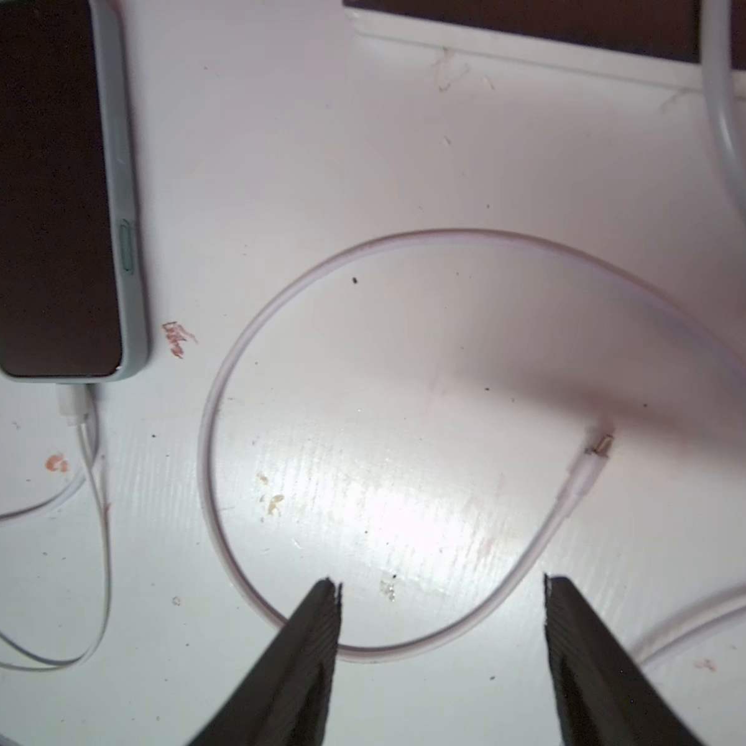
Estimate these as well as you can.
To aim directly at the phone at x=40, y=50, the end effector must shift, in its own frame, up.
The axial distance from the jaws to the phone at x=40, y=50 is 14.2cm.
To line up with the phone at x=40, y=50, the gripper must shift left.
